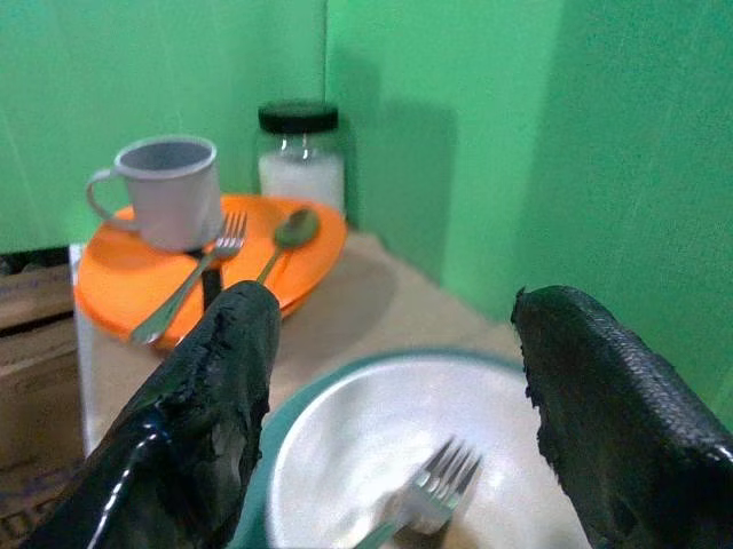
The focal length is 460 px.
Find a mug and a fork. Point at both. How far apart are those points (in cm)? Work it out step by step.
Mug: at (168, 225), depth ≈ 36.6 cm
Fork: at (426, 502), depth ≈ 22.3 cm
Gap across the image ≈ 23.7 cm
Depth gap = 36.6 − 22.3 = 14.3 cm
Total distance = √(gap across the image² + depth gap²) = √(23.7² + 14.3²) = 27.7 cm
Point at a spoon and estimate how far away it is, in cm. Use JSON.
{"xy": [296, 231], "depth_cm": 38.7}
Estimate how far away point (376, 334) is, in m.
0.38
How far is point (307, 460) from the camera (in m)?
0.21
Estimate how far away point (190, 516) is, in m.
0.06
